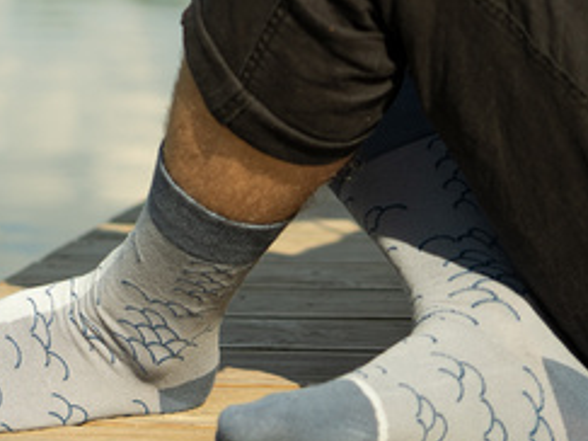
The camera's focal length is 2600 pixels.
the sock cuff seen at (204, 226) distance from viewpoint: 1.51 metres
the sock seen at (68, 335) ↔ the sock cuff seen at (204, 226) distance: 0.18 metres
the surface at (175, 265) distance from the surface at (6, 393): 0.18 metres
